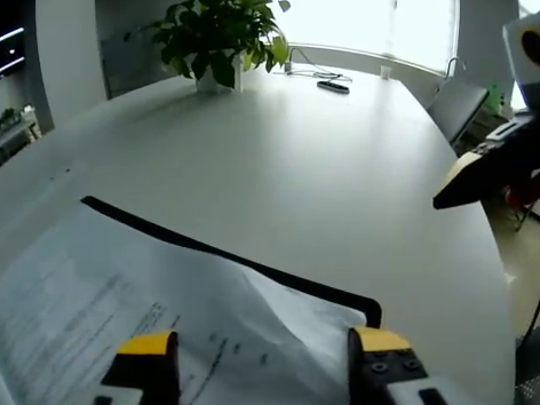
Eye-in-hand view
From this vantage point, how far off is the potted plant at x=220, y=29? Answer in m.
Roughly 0.46 m from the viewpoint.

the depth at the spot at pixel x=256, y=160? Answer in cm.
28 cm.

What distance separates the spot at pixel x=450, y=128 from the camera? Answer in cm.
About 61 cm from the camera.

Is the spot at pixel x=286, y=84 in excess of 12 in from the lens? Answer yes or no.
yes

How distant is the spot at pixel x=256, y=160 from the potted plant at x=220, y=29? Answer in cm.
I'd say 42 cm.

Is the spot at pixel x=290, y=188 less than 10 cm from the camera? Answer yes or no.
no

